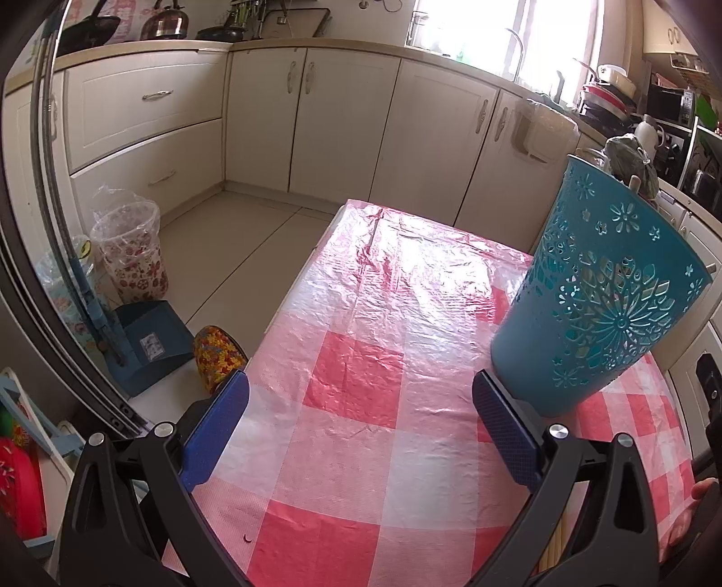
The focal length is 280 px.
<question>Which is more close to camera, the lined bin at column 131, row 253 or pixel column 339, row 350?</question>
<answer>pixel column 339, row 350</answer>
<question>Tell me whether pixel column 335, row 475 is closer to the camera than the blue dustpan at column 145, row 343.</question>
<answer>yes</answer>
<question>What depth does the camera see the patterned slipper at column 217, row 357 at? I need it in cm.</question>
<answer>48.9 cm</answer>
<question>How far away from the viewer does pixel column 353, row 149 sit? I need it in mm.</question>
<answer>990 mm</answer>
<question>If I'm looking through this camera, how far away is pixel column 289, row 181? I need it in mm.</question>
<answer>1142 mm</answer>
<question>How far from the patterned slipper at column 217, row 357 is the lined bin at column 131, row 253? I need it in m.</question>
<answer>0.367 m</answer>
